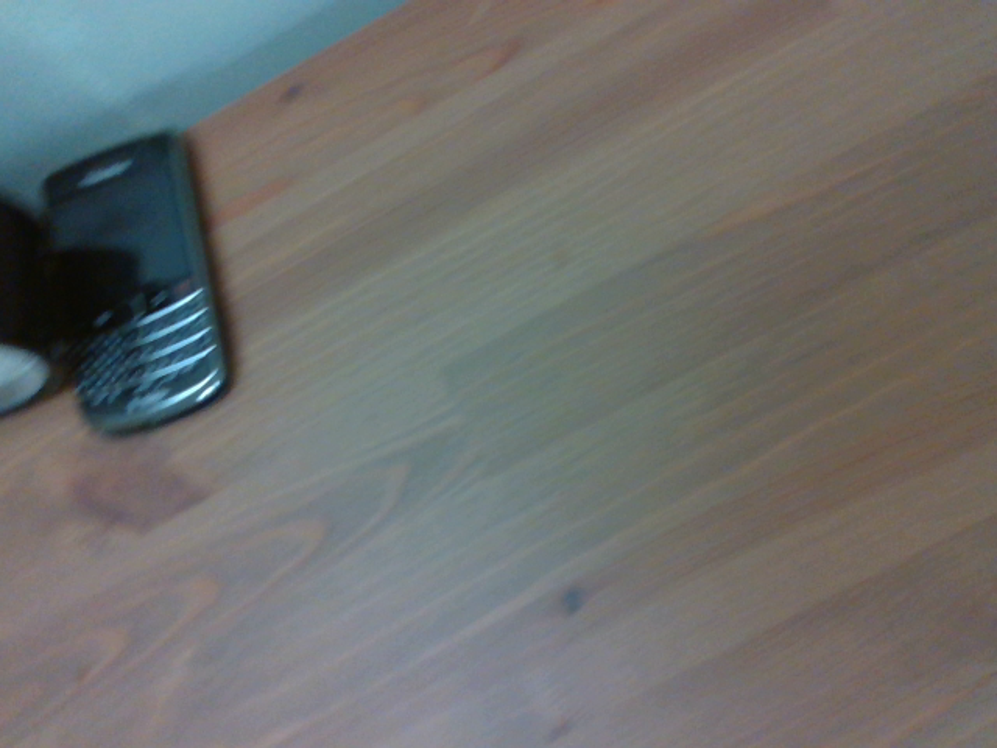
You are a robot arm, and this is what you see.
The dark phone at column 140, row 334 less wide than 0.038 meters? no
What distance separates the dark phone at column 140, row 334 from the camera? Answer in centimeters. 40.2 centimeters
